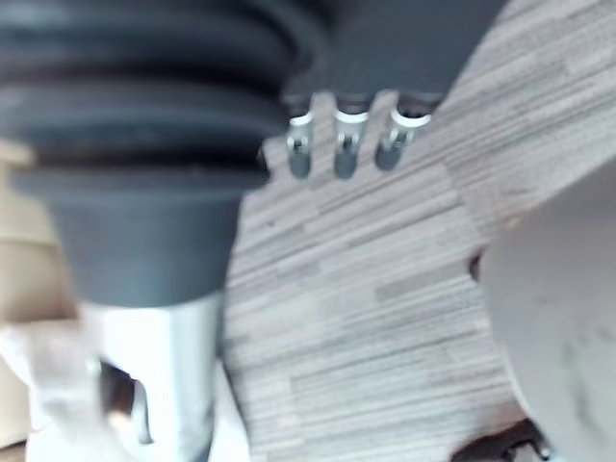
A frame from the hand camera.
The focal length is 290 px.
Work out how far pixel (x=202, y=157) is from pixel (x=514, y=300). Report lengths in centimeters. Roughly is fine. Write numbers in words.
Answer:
nineteen centimetres
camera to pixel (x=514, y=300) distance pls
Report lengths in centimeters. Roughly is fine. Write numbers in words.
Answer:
seventeen centimetres
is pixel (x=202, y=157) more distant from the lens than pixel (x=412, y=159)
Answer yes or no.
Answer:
no
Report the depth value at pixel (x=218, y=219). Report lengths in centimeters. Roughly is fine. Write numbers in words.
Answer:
eight centimetres
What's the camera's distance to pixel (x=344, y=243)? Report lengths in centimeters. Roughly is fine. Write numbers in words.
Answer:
sixty-two centimetres
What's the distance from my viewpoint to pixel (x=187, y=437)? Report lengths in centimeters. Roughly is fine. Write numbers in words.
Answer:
seventeen centimetres
